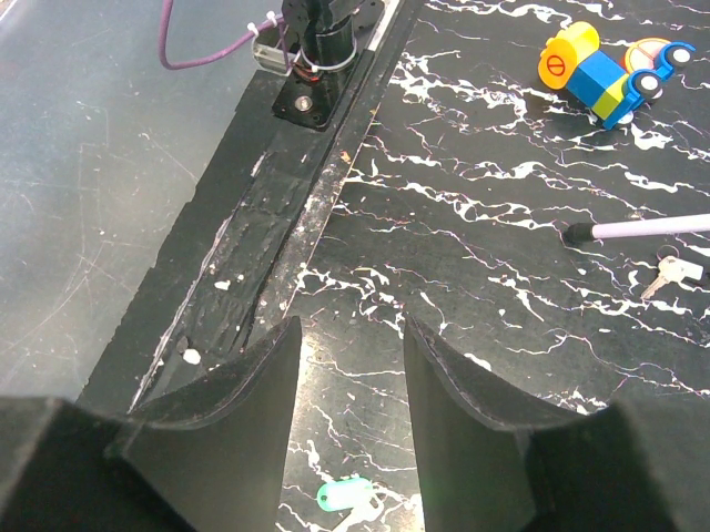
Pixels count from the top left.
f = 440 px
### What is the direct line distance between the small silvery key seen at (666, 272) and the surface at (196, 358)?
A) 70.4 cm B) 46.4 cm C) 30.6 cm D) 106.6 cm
B) 46.4 cm

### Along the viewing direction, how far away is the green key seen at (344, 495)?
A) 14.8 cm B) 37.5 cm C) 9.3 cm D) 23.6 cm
B) 37.5 cm

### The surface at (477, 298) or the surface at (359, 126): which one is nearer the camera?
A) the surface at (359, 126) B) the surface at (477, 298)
B) the surface at (477, 298)

